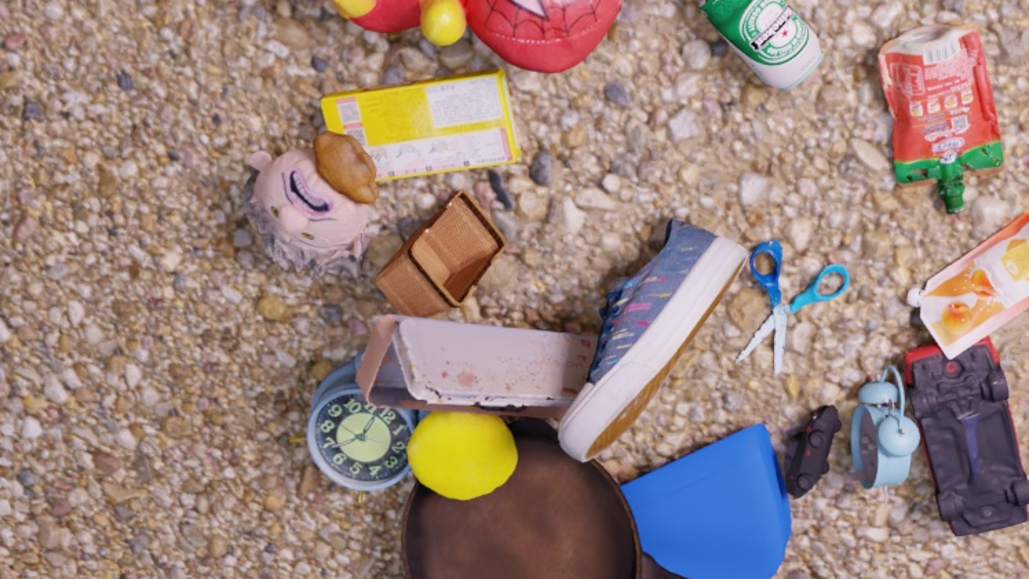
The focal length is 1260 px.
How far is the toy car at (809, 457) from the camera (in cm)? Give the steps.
Opposite edges: (824, 405), (796, 498)
True size ≈ 8.7 cm
Size in pixels = sqrt((824 - 796)^2 + (498 - 405)^2) = 97 px
Depth = focal length * true size / size in pixels = 1260 * 8.7 / 97 = 113.0 cm
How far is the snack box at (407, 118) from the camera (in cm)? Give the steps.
Opposite edges: (326, 129), (510, 103)
True size ≈ 15.2 cm
Size in pixels = sqrt((510 - 326)^2 + (129 - 103)^2) = 186 px
Depth = focal length * true size / size in pixels = 1260 * 15.2 / 186 = 103.0 cm
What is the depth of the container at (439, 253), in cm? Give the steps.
Opposite edges: (394, 311), (488, 216)
True size ≈ 11.0 cm
Size in pixels = sqrt((488 - 394)^2 + (311 - 216)^2) = 134 px
Depth = focal length * true size / size in pixels = 1260 * 11.0 / 134 = 103.4 cm
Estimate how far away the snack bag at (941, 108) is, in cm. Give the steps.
Opposite edges: (929, 26), (956, 213)
True size ≈ 14.9 cm
Size in pixels = sqrt((956 - 929)^2 + (213 - 26)^2) = 189 px
Depth = focal length * true size / size in pixels = 1260 * 14.9 / 189 = 99.3 cm
